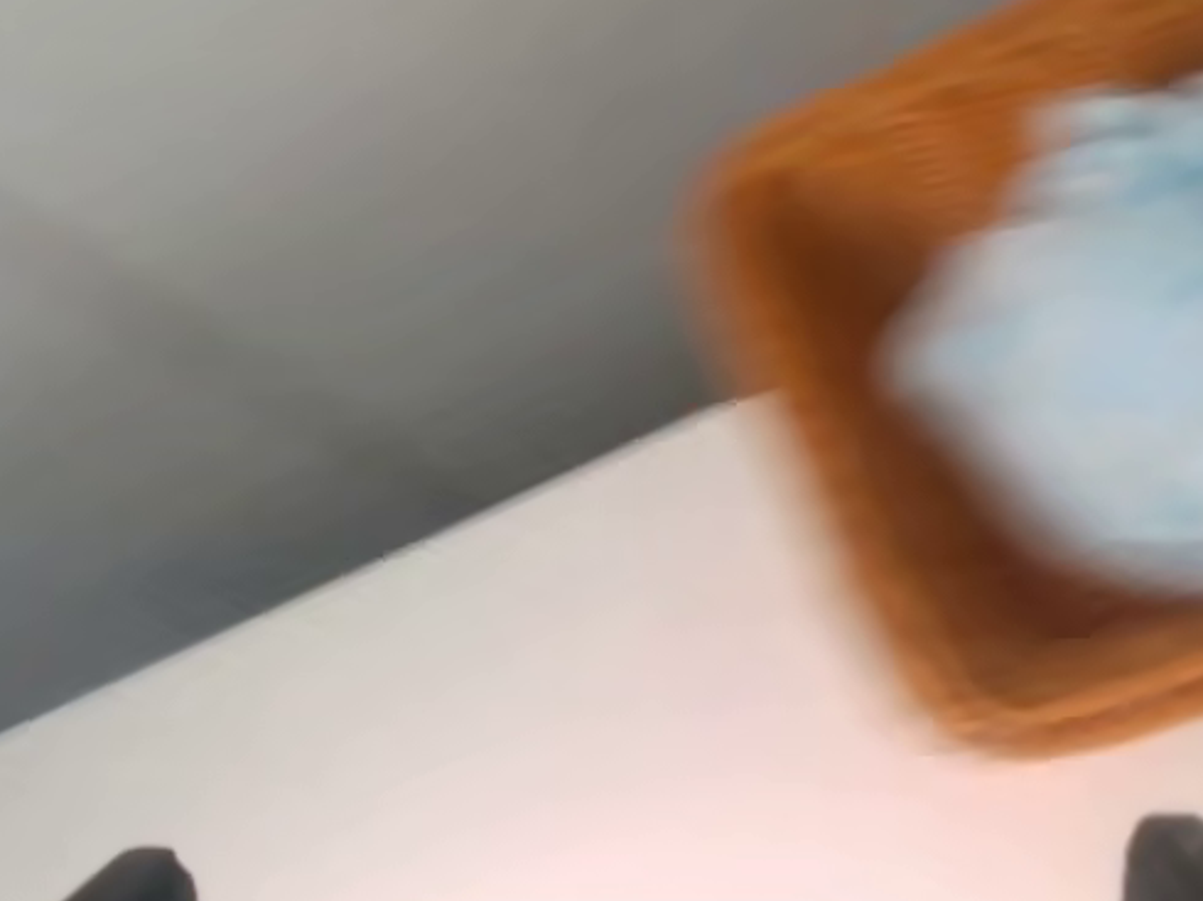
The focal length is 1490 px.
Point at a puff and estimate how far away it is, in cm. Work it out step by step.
Location: (1169, 325)
Endpoints: (1124, 87), (1124, 583)
Apparent span = 583 − 87 = 496 px
Physical span ≈ 14.1 cm
Distance from the camera = focal length × physical span / apparent span = 1490 × 14.1 / 496 = 42.4 cm
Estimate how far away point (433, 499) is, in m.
0.720
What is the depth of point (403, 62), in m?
0.479
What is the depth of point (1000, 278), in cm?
43.1
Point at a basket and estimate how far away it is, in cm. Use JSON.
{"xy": [853, 521], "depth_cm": 41.9}
